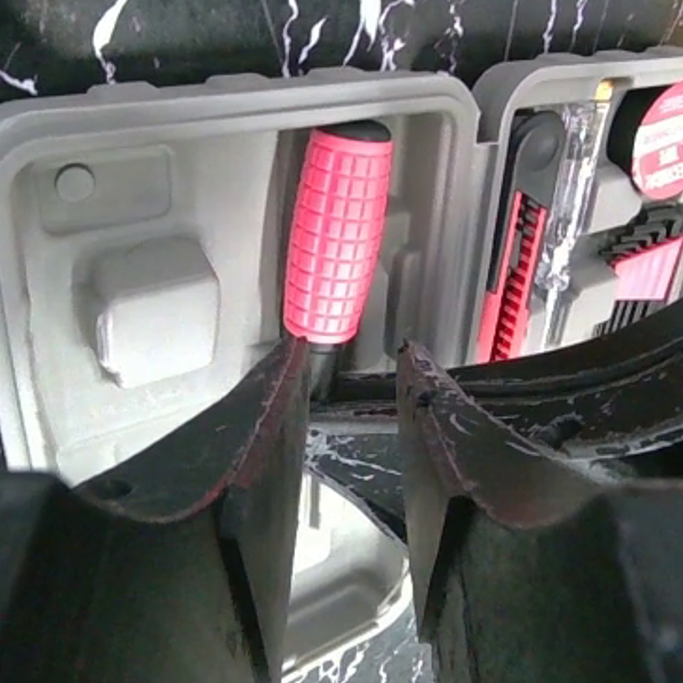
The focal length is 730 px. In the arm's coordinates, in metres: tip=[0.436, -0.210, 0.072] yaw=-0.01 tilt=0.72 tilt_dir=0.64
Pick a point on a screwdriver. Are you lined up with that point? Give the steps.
Screwdriver: pixel (338, 226)
Spot straight below the gripper: (236, 260)
Error right in the picture ≈ 0.018 m
Error up in the picture ≈ 0.013 m
Picture right, in the arm's axes = (cos(yaw), sin(yaw)) = (cos(-0.01), sin(-0.01)) = (1.000, -0.010)
Picture up, in the arm's axes = (-sin(yaw), cos(yaw)) = (0.010, 1.000)
Move = error right × picture right + error up × picture up = 0.018 × (1.000, -0.010) + 0.013 × (0.010, 1.000) = (0.018, 0.013) m
Goal = tip + move = (0.436, -0.210) + (0.018, 0.013) = (0.454, -0.197) m
Distance to move = √(0.018² + 0.013²) = 0.022 m
Lined up (within 0.02 m)? 0.022 ≥ 0.02, so no
